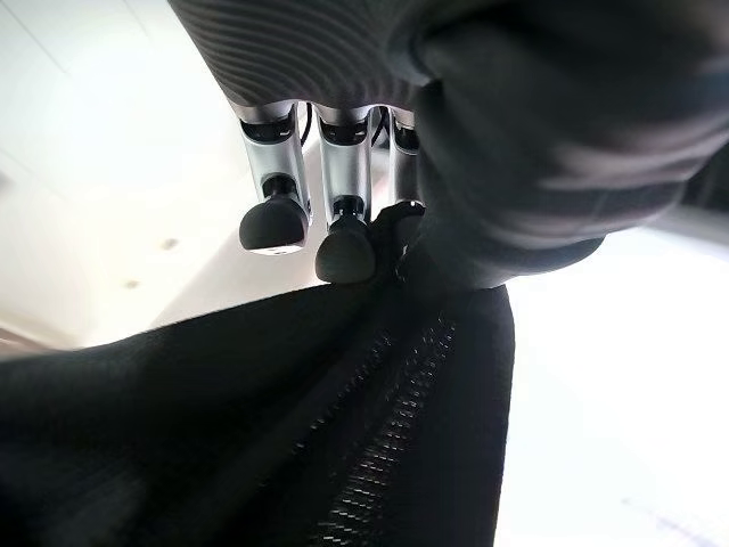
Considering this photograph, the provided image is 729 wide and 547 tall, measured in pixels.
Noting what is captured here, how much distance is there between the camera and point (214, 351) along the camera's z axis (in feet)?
0.257

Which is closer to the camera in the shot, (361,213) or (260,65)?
(260,65)

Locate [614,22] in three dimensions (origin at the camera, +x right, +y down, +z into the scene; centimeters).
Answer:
(2.5, -2.9, 3.7)

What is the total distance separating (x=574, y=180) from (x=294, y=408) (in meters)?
0.064

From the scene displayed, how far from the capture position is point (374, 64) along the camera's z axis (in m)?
0.064

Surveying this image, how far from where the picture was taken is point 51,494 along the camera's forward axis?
0.176 ft

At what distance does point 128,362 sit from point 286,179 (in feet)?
0.265

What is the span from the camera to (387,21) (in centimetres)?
5.4

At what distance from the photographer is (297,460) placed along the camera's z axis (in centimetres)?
6.4

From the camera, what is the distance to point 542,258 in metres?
0.077

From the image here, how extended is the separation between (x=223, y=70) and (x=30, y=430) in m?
0.076

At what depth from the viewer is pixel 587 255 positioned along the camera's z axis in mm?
73

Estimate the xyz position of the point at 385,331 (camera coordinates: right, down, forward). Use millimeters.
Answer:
(2, 9, 84)

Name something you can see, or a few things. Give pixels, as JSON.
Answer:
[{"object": "dark cloth", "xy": [285, 432]}]

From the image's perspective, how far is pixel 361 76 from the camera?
0.225ft

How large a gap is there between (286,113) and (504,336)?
85 millimetres

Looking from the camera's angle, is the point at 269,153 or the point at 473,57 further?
the point at 269,153
